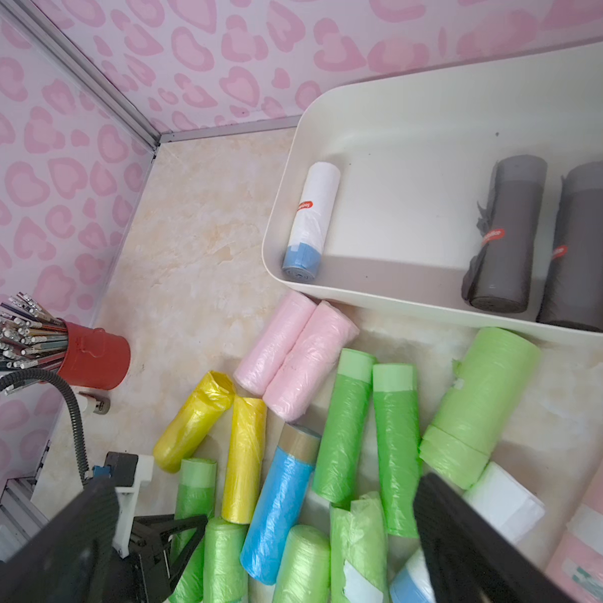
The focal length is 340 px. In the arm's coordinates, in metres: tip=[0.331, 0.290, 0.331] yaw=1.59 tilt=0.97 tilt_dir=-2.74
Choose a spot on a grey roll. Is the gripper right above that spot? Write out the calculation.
Grey roll: at (600, 183)
Where the gripper would land: (401, 471)
Gap right in the image ≈ 0.204 m
Gap up in the image ≈ 0.223 m
Image right, in the arm's axes = (cos(yaw), sin(yaw)) = (cos(1.59), sin(1.59)) = (-0.019, 1.000)
Image up, in the arm's axes = (-sin(yaw), cos(yaw)) = (-1.000, -0.019)
Move = gap right · image right + gap up · image up = 0.204 · (-0.019, 1.000) + 0.223 · (-1.000, -0.019) = (-0.227, 0.200) m
New position = tip + move = (0.331, 0.290) + (-0.227, 0.200) = (0.104, 0.490) m
Length of the move = √((-0.227)² + 0.200²) = 0.303 m
Lined up (within 0.02 m)? 0.303 ≥ 0.02, so no
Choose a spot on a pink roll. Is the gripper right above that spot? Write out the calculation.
Pink roll: at (328, 333)
Where the gripper would land: (401, 471)
Gap right in the image ≈ -0.055 m
Gap up in the image ≈ 0.131 m
Image right, in the arm's axes = (cos(yaw), sin(yaw)) = (cos(1.59), sin(1.59)) = (-0.019, 1.000)
Image up, in the arm's axes = (-sin(yaw), cos(yaw)) = (-1.000, -0.019)
Move = gap right · image right + gap up · image up = -0.055 · (-0.019, 1.000) + 0.131 · (-1.000, -0.019) = (-0.130, -0.057) m
New position = tip + move = (0.331, 0.290) + (-0.130, -0.057) = (0.201, 0.233) m
Length of the move = √((-0.130)² + (-0.057)²) = 0.142 m
Lined up (within 0.02 m)? 0.142 ≥ 0.02, so no
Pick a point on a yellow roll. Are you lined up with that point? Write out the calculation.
Yellow roll: at (208, 403)
Where the gripper would land: (401, 471)
Gap right in the image ≈ -0.222 m
Gap up in the image ≈ 0.070 m
Image right, in the arm's axes = (cos(yaw), sin(yaw)) = (cos(1.59), sin(1.59)) = (-0.019, 1.000)
Image up, in the arm's axes = (-sin(yaw), cos(yaw)) = (-1.000, -0.019)
Move = gap right · image right + gap up · image up = -0.222 · (-0.019, 1.000) + 0.070 · (-1.000, -0.019) = (-0.066, -0.223) m
New position = tip + move = (0.331, 0.290) + (-0.066, -0.223) = (0.265, 0.067) m
Length of the move = √((-0.066)² + (-0.223)²) = 0.233 m
Lined up (within 0.02 m)? 0.233 ≥ 0.02, so no
